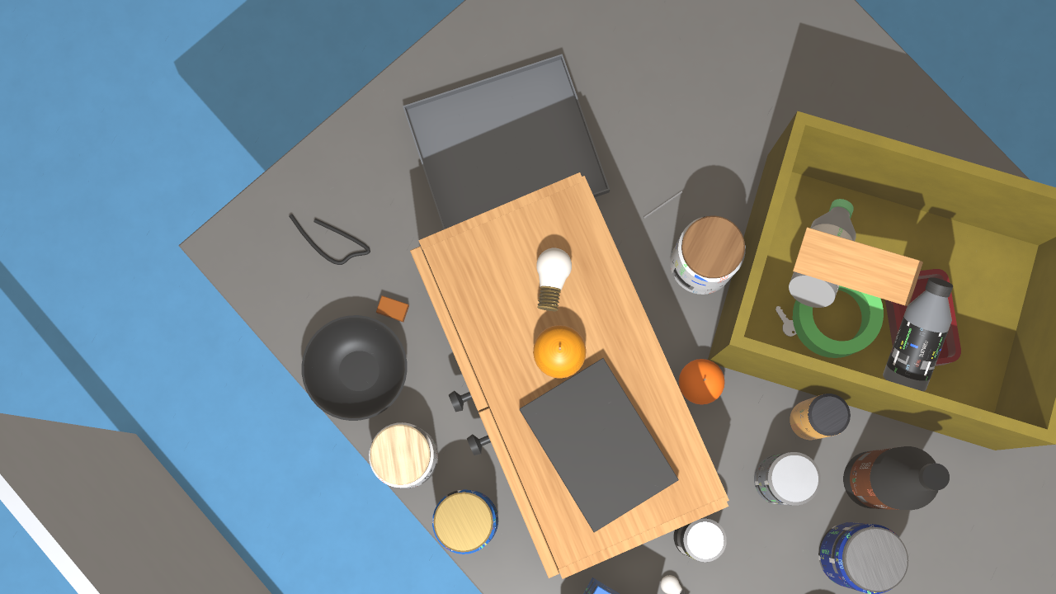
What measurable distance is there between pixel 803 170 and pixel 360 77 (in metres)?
1.115

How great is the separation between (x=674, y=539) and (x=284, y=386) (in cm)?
104.3

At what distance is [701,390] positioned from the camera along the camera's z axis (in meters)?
1.803

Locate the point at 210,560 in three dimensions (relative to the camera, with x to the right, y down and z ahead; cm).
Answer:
(-54.0, 44.9, 234.8)

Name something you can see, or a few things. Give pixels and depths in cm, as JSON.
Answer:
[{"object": "bulb", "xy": [552, 276], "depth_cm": 163.7}, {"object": "key", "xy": [787, 322], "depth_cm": 186.2}]

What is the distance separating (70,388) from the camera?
2615 millimetres

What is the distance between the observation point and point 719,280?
1.760 meters

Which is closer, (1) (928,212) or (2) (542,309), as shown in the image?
(2) (542,309)

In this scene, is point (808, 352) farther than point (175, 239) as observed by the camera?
No

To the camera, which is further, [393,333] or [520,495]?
[393,333]

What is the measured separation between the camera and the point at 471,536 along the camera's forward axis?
1.693 metres

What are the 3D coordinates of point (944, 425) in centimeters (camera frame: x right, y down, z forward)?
(53.0, 16.3, 175.6)

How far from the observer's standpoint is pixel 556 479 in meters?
1.640

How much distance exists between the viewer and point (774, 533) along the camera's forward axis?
6.000 ft

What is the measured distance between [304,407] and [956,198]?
1.320 m

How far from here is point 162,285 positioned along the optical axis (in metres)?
2.642

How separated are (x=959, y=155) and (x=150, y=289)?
59.94 inches

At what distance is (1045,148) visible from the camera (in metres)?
2.668
